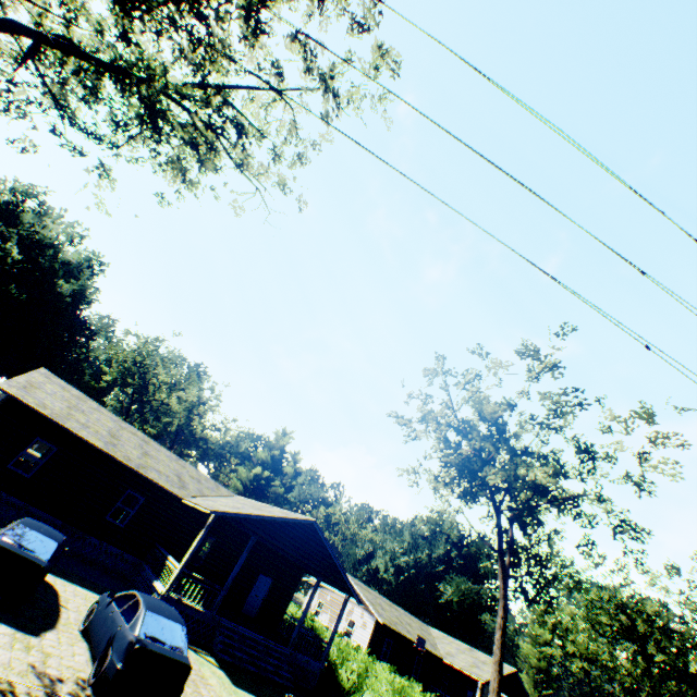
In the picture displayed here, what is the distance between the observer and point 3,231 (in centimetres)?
5478

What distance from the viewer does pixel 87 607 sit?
12.2 meters

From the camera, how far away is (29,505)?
1627 centimetres

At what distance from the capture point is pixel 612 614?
39344 mm

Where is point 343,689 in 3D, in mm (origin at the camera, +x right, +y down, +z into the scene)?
(-317, 22089, 22547)

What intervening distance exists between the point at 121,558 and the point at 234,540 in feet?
19.9

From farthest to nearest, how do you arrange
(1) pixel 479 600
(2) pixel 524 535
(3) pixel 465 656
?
(1) pixel 479 600 → (3) pixel 465 656 → (2) pixel 524 535

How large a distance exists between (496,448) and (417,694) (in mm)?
14225

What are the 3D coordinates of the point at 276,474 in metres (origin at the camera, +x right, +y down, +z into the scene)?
(-13.06, 22.68, 62.84)

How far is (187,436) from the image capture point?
7781 centimetres

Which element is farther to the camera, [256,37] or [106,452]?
[106,452]

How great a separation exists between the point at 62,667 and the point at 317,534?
13381 millimetres

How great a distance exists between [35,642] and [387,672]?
65.6ft

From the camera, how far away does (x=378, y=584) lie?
191 ft

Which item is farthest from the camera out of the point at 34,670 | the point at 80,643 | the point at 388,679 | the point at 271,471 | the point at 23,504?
the point at 271,471

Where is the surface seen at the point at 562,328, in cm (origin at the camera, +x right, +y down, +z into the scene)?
(1373, -129, 2236)

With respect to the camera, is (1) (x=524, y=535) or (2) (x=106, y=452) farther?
(1) (x=524, y=535)

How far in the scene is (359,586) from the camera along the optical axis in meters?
35.4

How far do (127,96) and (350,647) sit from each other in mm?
32291

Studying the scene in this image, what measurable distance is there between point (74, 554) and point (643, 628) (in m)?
52.0

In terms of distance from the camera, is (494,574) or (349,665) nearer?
(349,665)

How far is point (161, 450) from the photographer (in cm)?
2383

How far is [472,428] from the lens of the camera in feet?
80.3
